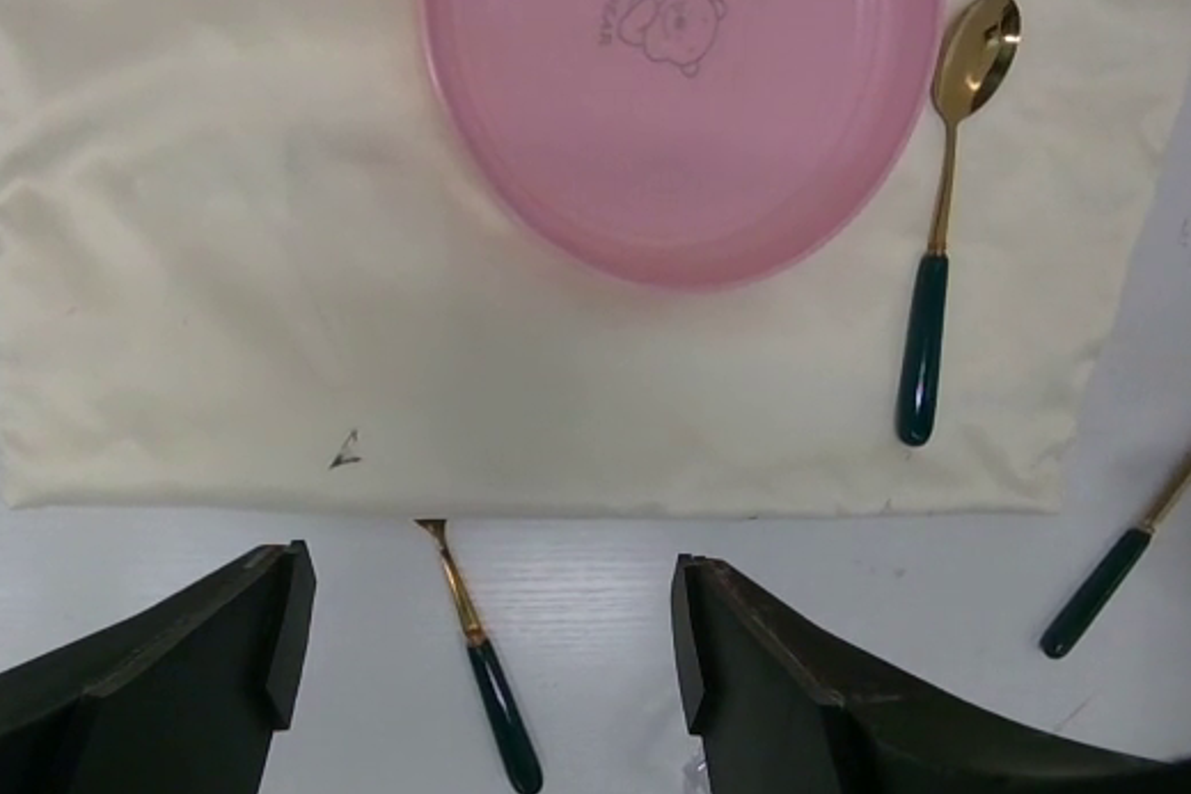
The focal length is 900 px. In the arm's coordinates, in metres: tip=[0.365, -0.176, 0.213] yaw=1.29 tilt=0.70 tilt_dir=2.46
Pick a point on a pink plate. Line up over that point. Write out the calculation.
Pink plate: at (688, 92)
Going straight down, the gripper lands at: (342, 396)
Offset right in the image ≈ 0.131 m
Offset up in the image ≈ 0.110 m
Image right, in the arm's axes = (cos(yaw), sin(yaw)) = (cos(1.29), sin(1.29)) = (0.277, 0.961)
Image up, in the arm's axes = (-sin(yaw), cos(yaw)) = (-0.961, 0.277)
Move = offset right × image right + offset up × image up = 0.131 × (0.277, 0.961) + 0.110 × (-0.961, 0.277) = (-0.069, 0.156) m
New position = tip + move = (0.365, -0.176) + (-0.069, 0.156) = (0.296, -0.020) m
Length of the move = √((-0.069)² + 0.156²) = 0.171 m
Already lined up (within 0.02 m)? 0.171 ≥ 0.02, so no
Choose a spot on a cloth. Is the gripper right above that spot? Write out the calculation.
Cloth: at (271, 298)
Going straight down, the gripper lands at: (342, 396)
Offset right in the image ≈ -0.024 m
Offset up in the image ≈ 0.035 m
Image right, in the arm's axes = (cos(yaw), sin(yaw)) = (cos(1.29), sin(1.29)) = (0.277, 0.961)
Image up, in the arm's axes = (-sin(yaw), cos(yaw)) = (-0.961, 0.277)
Move = offset right × image right + offset up × image up = -0.024 × (0.277, 0.961) + 0.035 × (-0.961, 0.277) = (-0.040, -0.013) m
New position = tip + move = (0.365, -0.176) + (-0.040, -0.013) = (0.325, -0.189) m
Length of the move = √((-0.040)² + (-0.013)²) = 0.042 m
Lined up (within 0.02 m)? 0.042 ≥ 0.02, so no
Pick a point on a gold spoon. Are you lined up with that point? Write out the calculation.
Gold spoon: at (976, 53)
Going straight down, the gripper lands at: (342, 396)
Offset right in the image ≈ 0.254 m
Offset up in the image ≈ 0.130 m
Image right, in the arm's axes = (cos(yaw), sin(yaw)) = (cos(1.29), sin(1.29)) = (0.277, 0.961)
Image up, in the arm's axes = (-sin(yaw), cos(yaw)) = (-0.961, 0.277)
Move = offset right × image right + offset up × image up = 0.254 × (0.277, 0.961) + 0.130 × (-0.961, 0.277) = (-0.055, 0.280) m
New position = tip + move = (0.365, -0.176) + (-0.055, 0.280) = (0.310, 0.104) m
Length of the move = √((-0.055)² + 0.280²) = 0.285 m
Lined up (within 0.02 m)? 0.285 ≥ 0.02, so no
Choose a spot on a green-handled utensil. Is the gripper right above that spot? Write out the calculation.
Green-handled utensil: at (505, 715)
Going straight down, the gripper lands at: (342, 396)
Offset right in the image ≈ 0.062 m
Offset up in the image ≈ -0.140 m
Image right, in the arm's axes = (cos(yaw), sin(yaw)) = (cos(1.29), sin(1.29)) = (0.277, 0.961)
Image up, in the arm's axes = (-sin(yaw), cos(yaw)) = (-0.961, 0.277)
Move = offset right × image right + offset up × image up = 0.062 × (0.277, 0.961) + (-0.140) × (-0.961, 0.277) = (0.152, 0.021) m
New position = tip + move = (0.365, -0.176) + (0.152, 0.021) = (0.517, -0.155) m
Length of the move = √(0.152² + 0.021²) = 0.153 m
Lined up (within 0.02 m)? 0.153 ≥ 0.02, so no
